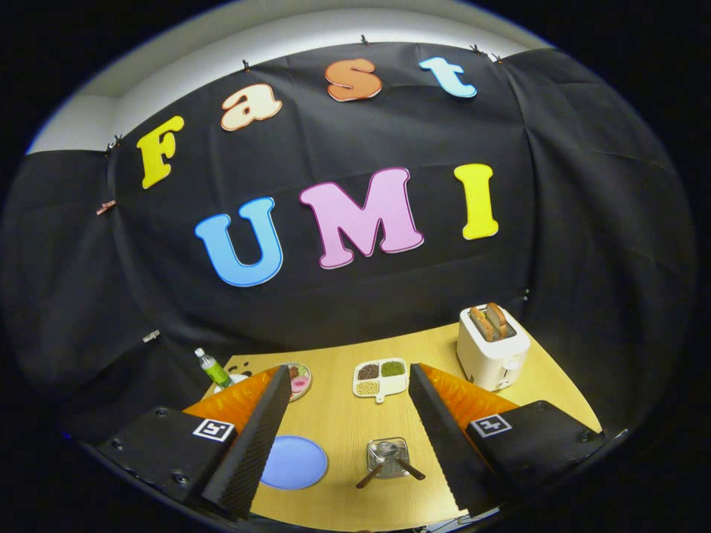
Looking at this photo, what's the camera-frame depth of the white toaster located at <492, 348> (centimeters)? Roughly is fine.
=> 45cm
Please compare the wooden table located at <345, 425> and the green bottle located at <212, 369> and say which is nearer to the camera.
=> the wooden table
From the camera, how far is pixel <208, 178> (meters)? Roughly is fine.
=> 0.73m
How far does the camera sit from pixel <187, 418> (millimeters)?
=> 58mm
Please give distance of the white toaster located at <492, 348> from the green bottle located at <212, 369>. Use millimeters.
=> 834mm
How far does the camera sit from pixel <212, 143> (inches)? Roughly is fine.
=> 27in
